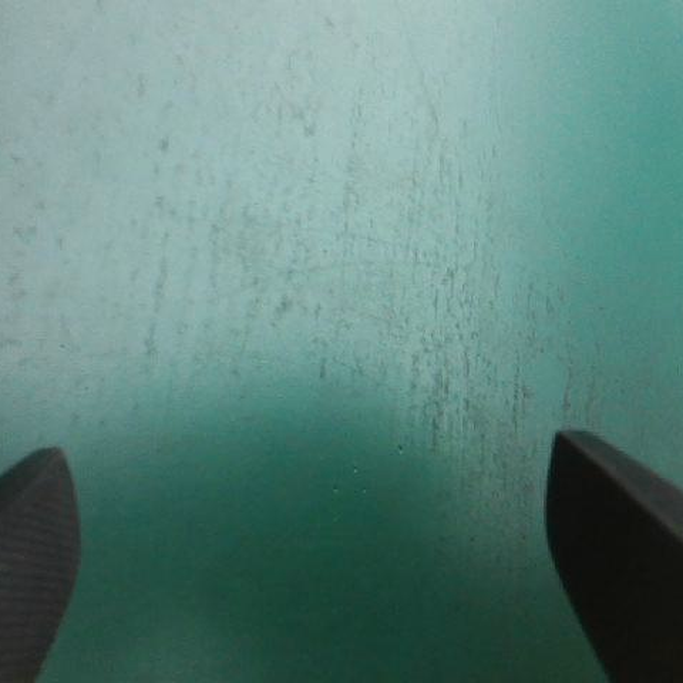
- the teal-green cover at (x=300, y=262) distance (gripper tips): 185 millimeters.
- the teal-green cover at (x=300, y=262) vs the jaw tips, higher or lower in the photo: Higher.
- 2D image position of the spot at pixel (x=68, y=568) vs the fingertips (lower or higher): Lower.
